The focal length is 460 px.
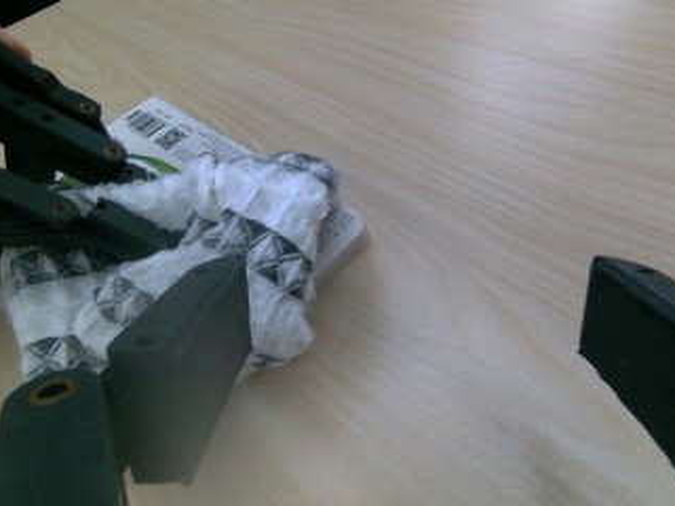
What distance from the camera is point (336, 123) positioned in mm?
254

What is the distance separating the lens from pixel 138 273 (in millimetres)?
146

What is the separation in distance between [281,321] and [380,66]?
0.206 m

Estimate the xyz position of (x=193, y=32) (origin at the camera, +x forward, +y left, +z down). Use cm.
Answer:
(37.0, 11.3, -17.4)

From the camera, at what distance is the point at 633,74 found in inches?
8.77

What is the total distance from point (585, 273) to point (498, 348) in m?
0.045

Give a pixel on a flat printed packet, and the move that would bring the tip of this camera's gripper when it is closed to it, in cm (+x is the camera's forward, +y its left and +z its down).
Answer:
(182, 135), offset (14.1, 10.1, -7.1)

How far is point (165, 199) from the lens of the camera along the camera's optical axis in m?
0.160

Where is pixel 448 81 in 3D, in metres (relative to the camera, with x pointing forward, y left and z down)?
(0.254, -0.063, -0.097)

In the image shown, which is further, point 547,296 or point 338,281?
point 338,281

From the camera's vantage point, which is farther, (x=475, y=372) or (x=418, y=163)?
(x=418, y=163)

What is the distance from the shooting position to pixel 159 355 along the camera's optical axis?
67 millimetres

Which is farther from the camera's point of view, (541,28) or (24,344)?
(541,28)

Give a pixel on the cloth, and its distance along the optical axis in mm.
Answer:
(224, 230), 136 mm

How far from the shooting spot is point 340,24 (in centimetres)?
32.5

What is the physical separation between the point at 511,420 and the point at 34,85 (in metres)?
0.203

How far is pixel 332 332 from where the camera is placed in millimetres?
173

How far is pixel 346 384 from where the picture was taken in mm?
159

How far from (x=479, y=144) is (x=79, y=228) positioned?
17.1 centimetres
